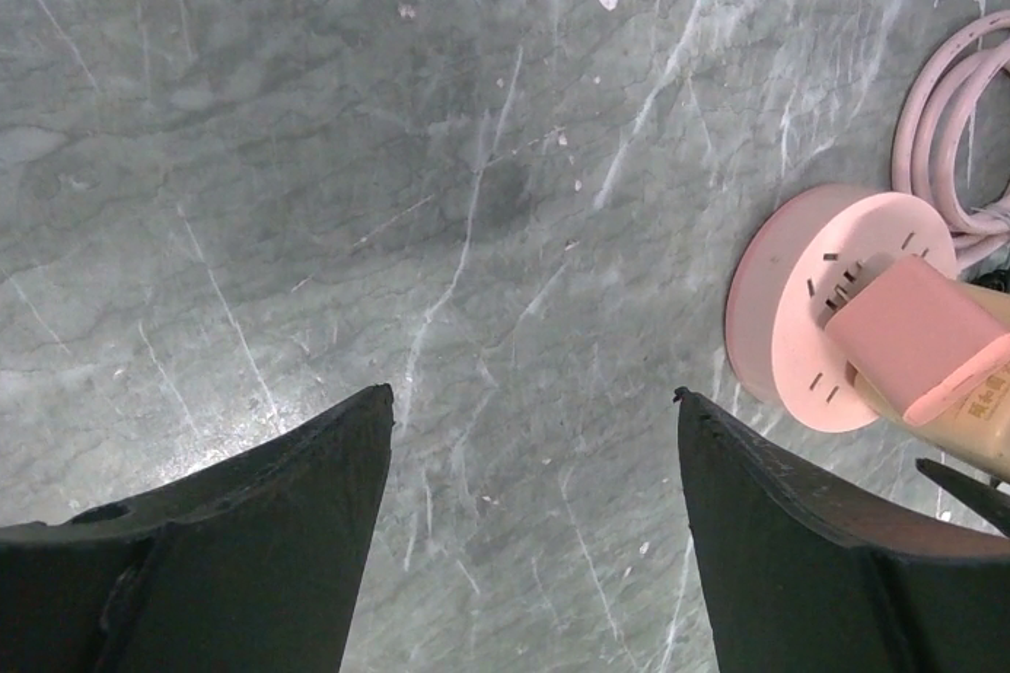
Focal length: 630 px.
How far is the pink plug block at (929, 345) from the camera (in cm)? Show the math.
Real span ≈ 4.8 cm
Edge pixels: (871, 281), (971, 391)
Apparent span = √((971 - 871)² + (391 - 281)²) = 149 px
Depth = focal length × real span / apparent span = 630 × 4.8 / 149 = 20.3 cm
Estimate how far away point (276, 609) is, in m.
0.088
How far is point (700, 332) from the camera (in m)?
0.256
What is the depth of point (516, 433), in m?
0.236
